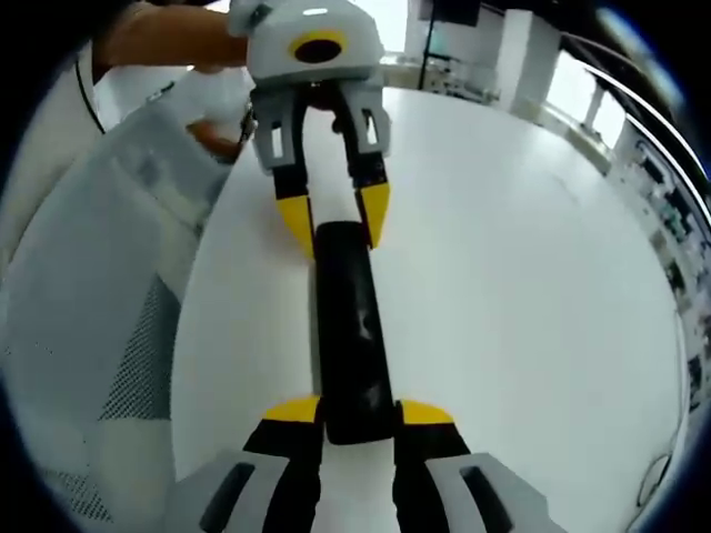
Q1. Identify the one closer to the camera: the spot at pixel 452,269 or the spot at pixel 190,406.
A1. The spot at pixel 190,406.

Q2. Identify the one closer to the camera: the spot at pixel 360,97 or the spot at pixel 483,334.
A2. The spot at pixel 360,97.

Q3. Identify the one closer to the camera: the spot at pixel 407,320 or the spot at pixel 489,154.
A3. The spot at pixel 407,320.

Q4. Depth reading at the spot at pixel 417,386, in millimetres?
A4. 134mm.

Q5. How far is the spot at pixel 417,386 located from the spot at pixel 452,269, in millimetres?
A5. 98mm.

Q6. Using depth, how far is the spot at pixel 407,320 from the spot at pixel 483,334, in millimetres?
A6. 60mm.

Q7. Using depth, how far is the spot at pixel 360,97 from the spot at pixel 190,406, in millimetres?
A7. 242mm.

